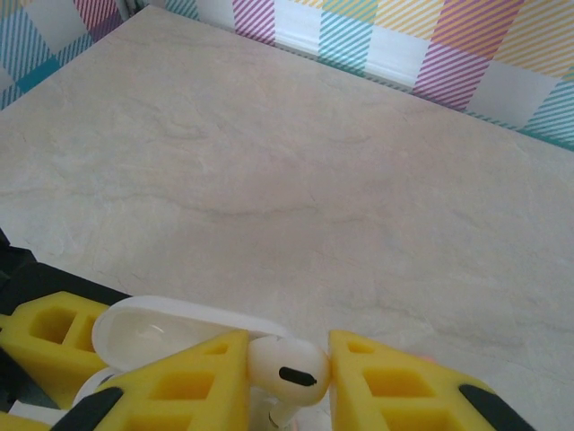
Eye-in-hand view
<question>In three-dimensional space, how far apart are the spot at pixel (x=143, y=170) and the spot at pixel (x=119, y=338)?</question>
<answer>roughly 43.5 cm</answer>
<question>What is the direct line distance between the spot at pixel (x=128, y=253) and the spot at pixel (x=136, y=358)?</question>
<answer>Roughly 36.0 cm in a straight line.</answer>
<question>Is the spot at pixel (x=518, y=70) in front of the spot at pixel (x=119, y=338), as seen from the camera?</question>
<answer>no</answer>
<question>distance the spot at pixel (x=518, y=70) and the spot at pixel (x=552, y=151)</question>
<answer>Approximately 12.6 cm.</answer>
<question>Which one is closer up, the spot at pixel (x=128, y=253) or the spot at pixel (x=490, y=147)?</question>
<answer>Looks like the spot at pixel (x=128, y=253).</answer>
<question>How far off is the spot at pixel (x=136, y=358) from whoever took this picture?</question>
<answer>I'd estimate 9.9 cm.</answer>
